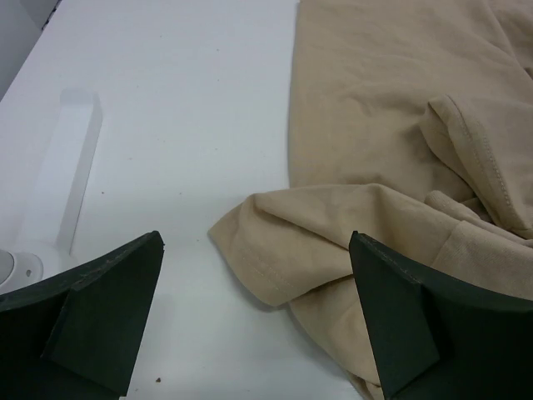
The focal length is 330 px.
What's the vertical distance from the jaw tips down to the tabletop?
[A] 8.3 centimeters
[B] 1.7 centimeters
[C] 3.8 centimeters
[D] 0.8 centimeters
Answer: A
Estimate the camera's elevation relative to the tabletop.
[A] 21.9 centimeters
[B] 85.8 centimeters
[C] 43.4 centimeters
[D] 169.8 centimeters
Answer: A
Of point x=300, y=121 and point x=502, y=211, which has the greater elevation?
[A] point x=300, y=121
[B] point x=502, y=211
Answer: B
